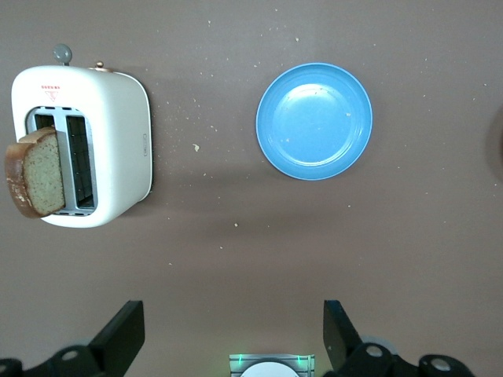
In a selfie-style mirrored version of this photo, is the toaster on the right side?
yes

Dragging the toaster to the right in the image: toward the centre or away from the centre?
toward the centre

